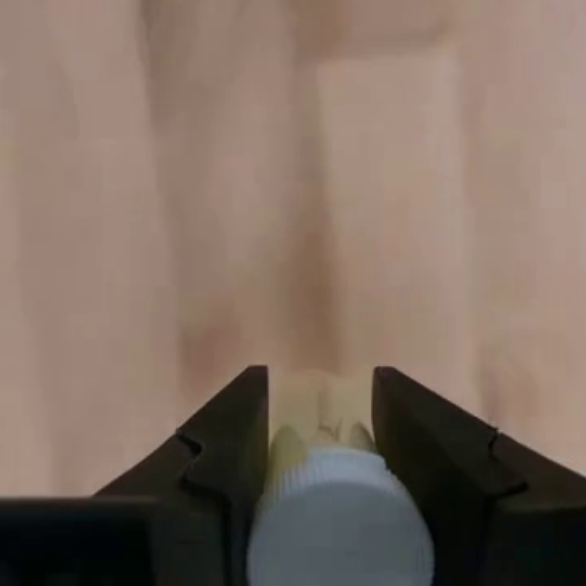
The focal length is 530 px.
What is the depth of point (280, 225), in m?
0.164
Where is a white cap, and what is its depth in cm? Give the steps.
Pixel: (339, 531)
Edges: (258, 516), (419, 516)
Apparent size = 419 - 258 = 161 px
Real size ~ 2.2 cm
Depth = focal length * real size / apparent size = 530 * 2.2 / 161 = 7.2 cm
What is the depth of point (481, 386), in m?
0.169
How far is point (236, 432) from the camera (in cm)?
7.5
